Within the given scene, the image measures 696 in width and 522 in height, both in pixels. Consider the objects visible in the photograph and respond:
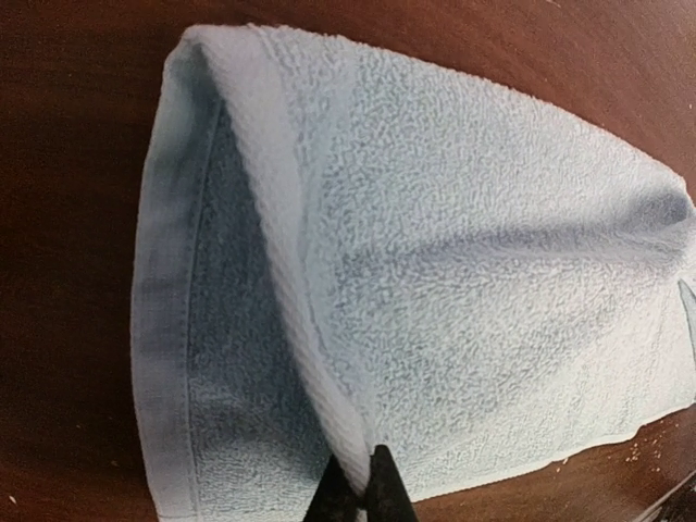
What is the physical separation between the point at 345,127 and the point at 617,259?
0.12 metres

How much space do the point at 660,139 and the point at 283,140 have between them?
0.831 feet

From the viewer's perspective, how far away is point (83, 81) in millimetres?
74

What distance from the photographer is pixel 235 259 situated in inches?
3.64

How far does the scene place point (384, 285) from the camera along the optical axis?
103mm

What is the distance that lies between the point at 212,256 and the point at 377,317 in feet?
0.16

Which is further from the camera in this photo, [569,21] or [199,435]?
[569,21]

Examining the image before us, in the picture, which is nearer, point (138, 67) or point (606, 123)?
point (138, 67)

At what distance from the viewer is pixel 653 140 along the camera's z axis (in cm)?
17.5

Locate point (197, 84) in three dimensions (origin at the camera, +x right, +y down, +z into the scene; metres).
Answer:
(-0.039, -0.046, 0.076)

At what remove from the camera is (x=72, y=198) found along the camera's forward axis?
0.08 m

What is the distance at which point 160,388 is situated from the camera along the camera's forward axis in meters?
0.09

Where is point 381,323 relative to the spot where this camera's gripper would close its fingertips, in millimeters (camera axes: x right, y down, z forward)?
(6, -38, 10)

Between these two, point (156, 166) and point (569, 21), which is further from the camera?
point (569, 21)

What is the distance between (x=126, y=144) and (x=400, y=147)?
77mm

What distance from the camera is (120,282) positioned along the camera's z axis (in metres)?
0.09

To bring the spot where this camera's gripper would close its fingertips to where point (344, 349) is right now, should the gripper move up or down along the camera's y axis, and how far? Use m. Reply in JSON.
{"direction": "up", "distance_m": 0.031}

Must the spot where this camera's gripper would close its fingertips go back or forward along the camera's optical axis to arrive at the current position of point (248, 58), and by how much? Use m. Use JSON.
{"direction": "back", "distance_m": 0.020}

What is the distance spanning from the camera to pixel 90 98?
0.250ft

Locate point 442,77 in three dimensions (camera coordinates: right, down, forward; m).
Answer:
(0.026, -0.059, 0.098)

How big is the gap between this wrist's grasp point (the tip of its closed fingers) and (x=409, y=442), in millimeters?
26

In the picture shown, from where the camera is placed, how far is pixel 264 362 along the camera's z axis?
9.8 cm

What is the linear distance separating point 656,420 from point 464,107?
0.31 m

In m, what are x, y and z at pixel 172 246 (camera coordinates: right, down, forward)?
(-0.049, -0.007, 0.088)

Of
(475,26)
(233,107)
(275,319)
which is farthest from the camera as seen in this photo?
(475,26)

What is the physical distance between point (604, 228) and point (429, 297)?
0.10 metres

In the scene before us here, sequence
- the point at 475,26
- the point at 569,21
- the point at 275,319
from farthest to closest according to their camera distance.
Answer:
the point at 569,21 > the point at 475,26 > the point at 275,319
